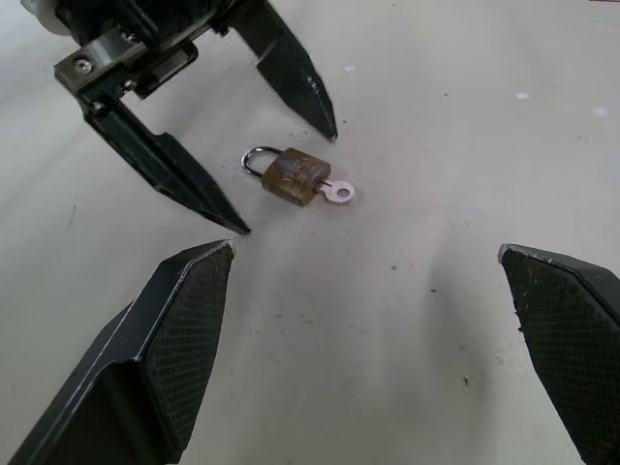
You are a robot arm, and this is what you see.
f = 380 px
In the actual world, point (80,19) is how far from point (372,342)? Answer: About 145 millimetres
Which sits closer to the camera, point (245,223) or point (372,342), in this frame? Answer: Point (372,342)
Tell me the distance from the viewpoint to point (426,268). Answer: About 134 millimetres
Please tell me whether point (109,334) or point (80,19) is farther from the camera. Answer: Point (80,19)
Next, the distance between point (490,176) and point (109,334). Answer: About 147 millimetres
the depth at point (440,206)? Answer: About 149 millimetres
